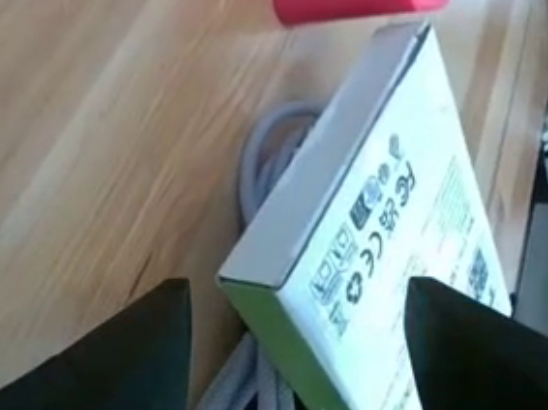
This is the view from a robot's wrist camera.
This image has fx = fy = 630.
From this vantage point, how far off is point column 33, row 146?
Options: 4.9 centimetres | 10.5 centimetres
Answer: 10.5 centimetres
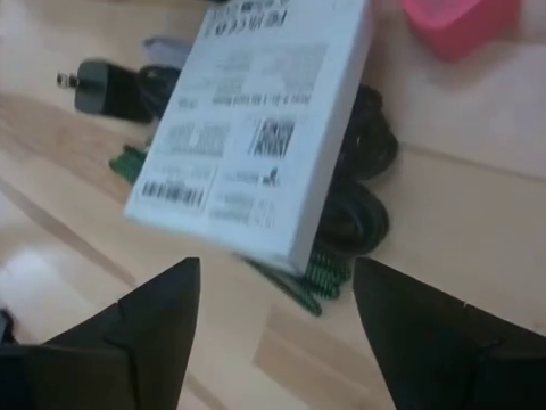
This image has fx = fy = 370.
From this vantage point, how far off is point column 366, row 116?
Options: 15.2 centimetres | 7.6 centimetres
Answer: 15.2 centimetres
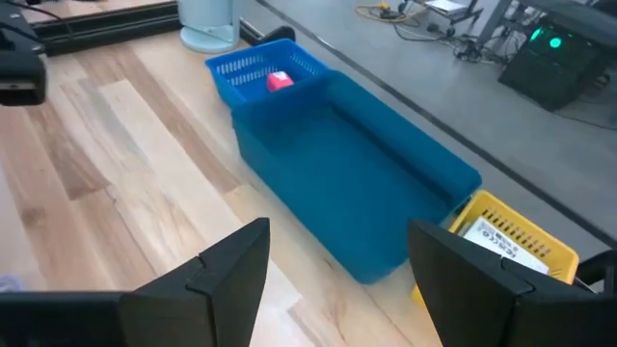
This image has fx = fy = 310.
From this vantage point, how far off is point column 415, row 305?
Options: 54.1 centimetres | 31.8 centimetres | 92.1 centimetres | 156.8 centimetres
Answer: 31.8 centimetres
